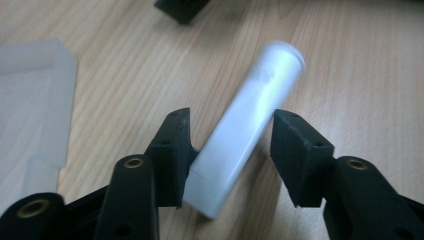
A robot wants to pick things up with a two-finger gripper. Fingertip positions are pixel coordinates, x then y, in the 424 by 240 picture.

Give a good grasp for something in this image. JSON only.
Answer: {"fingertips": [[208, 105], [283, 146]]}

